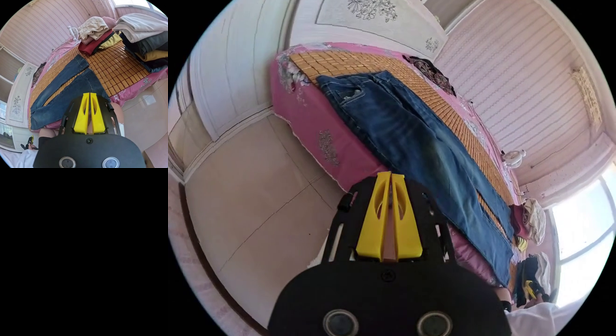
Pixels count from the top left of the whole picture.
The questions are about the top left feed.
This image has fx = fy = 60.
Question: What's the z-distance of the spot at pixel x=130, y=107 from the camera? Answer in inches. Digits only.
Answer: 21.6

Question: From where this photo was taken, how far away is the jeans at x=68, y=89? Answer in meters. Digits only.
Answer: 0.406

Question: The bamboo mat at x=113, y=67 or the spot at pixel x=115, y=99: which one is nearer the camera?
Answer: spot at pixel x=115, y=99

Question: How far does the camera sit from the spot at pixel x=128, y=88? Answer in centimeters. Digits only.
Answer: 23.5

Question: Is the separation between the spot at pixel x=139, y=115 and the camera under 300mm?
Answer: no

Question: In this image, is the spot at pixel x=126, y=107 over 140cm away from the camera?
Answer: no

